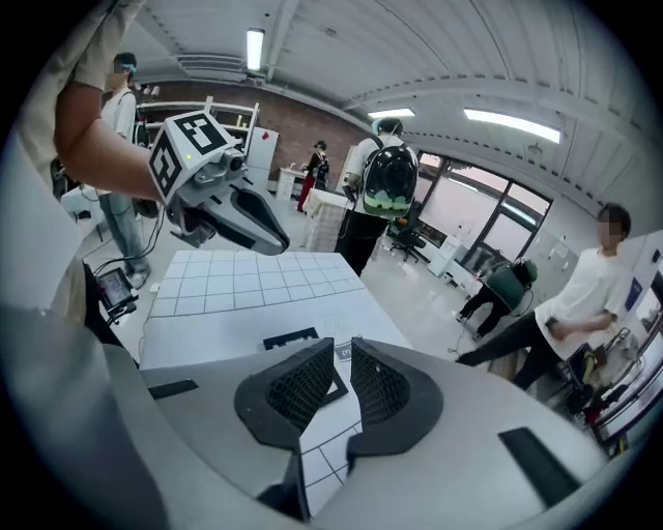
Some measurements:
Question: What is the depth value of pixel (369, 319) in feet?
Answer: Around 1.4 feet.

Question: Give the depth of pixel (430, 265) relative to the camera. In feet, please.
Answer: Around 10.0 feet.

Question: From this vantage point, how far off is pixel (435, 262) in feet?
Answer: Around 9.6 feet.

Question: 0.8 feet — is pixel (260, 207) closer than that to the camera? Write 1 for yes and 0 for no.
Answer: 1

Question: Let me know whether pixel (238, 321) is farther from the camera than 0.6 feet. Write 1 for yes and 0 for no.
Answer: 1

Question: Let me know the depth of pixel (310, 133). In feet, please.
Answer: Around 10.8 feet.

